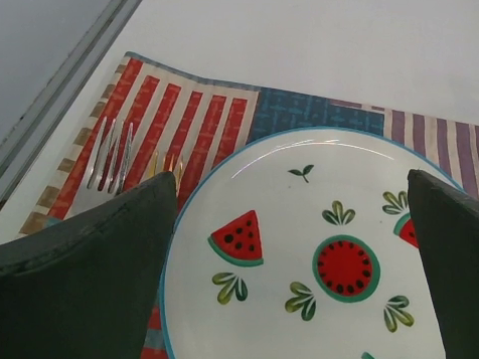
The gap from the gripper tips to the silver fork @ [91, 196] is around 170 mm.
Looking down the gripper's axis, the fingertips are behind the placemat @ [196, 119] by 125 mm.
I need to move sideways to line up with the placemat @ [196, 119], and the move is 76 mm to the left.
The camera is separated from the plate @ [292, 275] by 236 mm.
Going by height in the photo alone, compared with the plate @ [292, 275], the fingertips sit higher.
